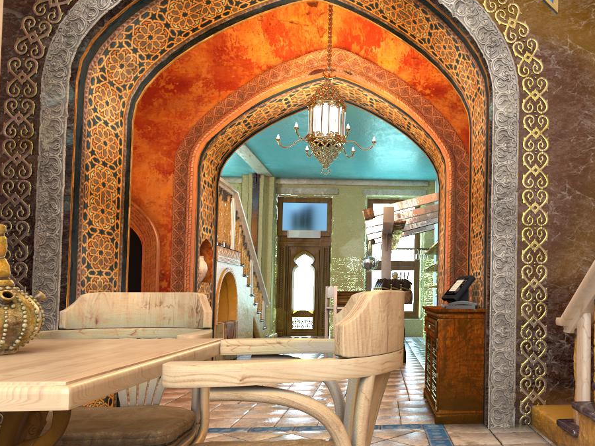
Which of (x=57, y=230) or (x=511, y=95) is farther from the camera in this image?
(x=57, y=230)

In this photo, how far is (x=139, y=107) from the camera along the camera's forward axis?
29.1 ft

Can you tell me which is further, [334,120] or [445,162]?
[445,162]

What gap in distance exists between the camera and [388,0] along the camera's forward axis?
5.73m

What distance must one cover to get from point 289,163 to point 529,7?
986 centimetres

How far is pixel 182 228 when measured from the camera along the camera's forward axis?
8530mm

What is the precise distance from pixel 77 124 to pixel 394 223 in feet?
16.3

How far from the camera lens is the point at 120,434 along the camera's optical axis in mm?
2145

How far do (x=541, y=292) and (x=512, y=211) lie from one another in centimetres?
78

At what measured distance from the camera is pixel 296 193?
1631 cm

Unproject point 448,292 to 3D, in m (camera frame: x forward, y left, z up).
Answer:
(5.55, -1.52, -0.70)

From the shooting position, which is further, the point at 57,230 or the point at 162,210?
the point at 162,210

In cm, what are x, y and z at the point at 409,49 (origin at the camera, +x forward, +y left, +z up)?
(824, -156, 251)

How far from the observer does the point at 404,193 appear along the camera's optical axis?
1589 centimetres

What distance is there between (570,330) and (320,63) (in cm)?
581

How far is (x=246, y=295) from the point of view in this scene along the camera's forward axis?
38.4 ft

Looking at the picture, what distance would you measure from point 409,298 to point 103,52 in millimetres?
5662

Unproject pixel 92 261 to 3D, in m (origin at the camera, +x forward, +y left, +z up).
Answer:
(5.71, 1.82, -0.37)

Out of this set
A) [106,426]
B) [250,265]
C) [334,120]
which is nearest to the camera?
[106,426]

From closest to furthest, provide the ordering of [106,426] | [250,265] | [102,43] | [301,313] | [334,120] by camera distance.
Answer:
[106,426], [102,43], [334,120], [250,265], [301,313]

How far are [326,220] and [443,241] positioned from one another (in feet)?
26.9

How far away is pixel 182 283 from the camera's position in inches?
332

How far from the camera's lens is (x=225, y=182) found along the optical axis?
10.2 m
